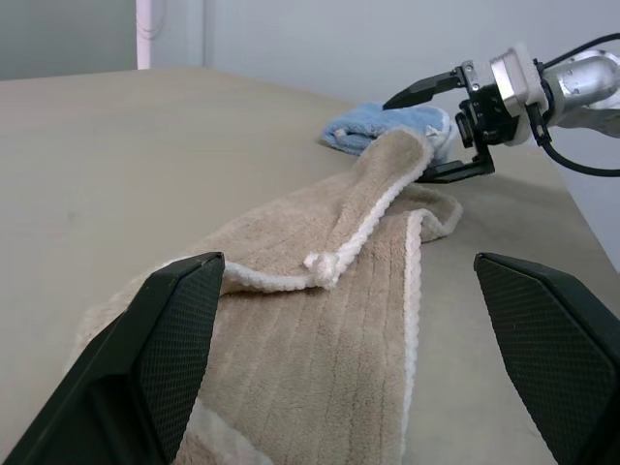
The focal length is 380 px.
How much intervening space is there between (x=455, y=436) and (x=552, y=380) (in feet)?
0.375

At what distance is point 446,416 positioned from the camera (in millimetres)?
174

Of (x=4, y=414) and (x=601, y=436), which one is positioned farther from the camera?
(x=4, y=414)

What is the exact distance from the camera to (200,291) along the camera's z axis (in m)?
0.086

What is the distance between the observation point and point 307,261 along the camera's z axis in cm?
24.2

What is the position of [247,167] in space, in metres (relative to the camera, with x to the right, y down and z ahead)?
(-0.066, -0.069, 0.395)

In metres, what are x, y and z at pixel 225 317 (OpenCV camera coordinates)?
(-0.044, 0.043, 0.197)

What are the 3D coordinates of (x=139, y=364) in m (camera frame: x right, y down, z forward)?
(-0.027, 0.021, 0.060)

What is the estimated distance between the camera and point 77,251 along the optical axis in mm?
237

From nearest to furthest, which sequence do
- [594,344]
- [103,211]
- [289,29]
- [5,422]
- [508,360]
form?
[594,344] → [508,360] → [5,422] → [103,211] → [289,29]

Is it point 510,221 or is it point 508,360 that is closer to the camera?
point 508,360

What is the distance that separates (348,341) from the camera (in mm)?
200

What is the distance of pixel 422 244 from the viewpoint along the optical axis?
30.9cm

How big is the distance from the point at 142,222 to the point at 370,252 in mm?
164

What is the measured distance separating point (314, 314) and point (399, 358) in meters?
0.050

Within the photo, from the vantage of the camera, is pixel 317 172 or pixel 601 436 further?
pixel 317 172

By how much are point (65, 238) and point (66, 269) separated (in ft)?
0.116

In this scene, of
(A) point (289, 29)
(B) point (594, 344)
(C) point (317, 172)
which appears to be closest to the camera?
(B) point (594, 344)

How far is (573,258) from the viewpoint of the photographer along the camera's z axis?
0.334 meters

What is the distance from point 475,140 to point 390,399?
11.02 inches

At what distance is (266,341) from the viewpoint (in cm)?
18.8

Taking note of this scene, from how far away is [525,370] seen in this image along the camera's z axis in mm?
81

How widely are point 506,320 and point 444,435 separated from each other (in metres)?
0.103
